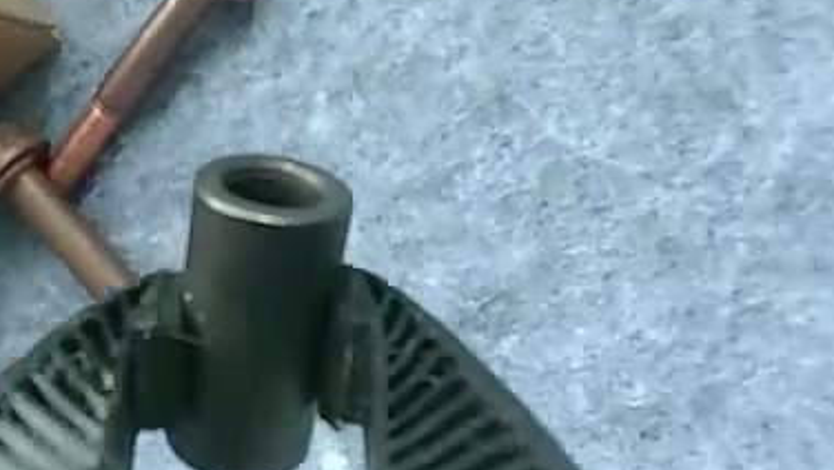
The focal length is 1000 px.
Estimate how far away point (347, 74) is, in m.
0.21
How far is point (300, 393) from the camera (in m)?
0.12
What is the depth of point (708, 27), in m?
0.19
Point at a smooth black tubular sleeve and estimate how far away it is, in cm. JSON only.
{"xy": [265, 273], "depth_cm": 11.0}
